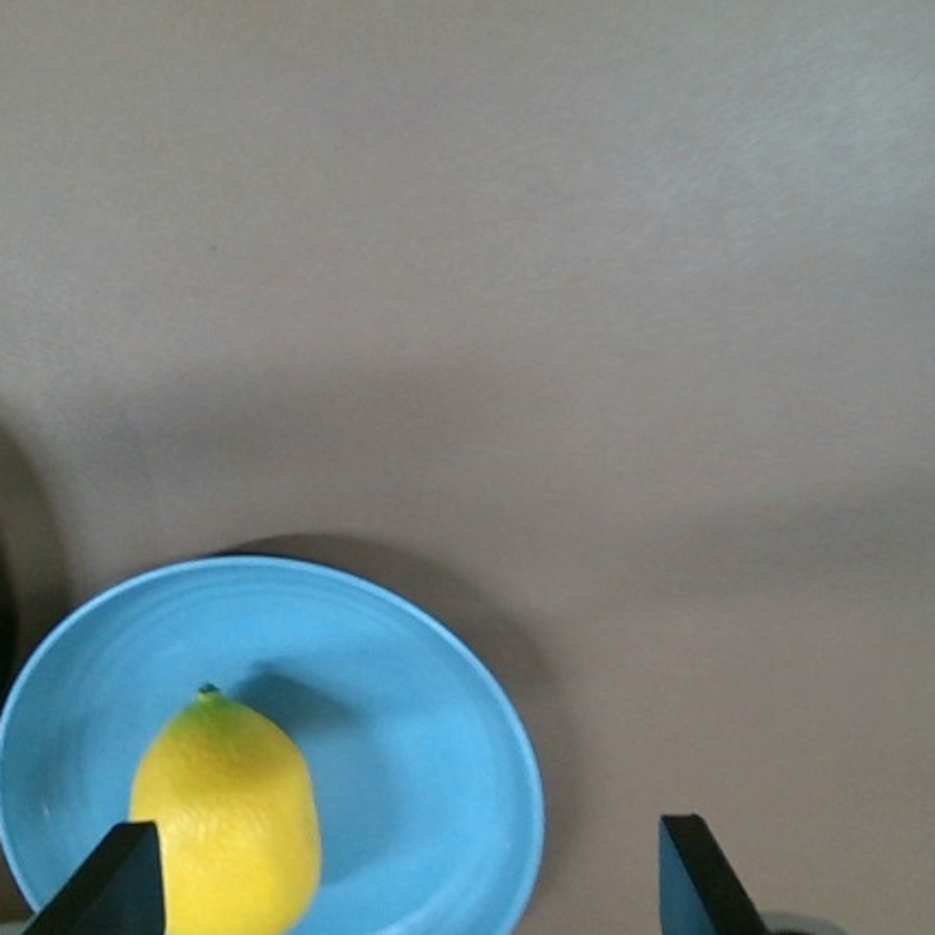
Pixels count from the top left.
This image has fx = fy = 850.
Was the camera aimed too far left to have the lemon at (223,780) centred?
no

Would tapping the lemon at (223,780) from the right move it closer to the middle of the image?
no

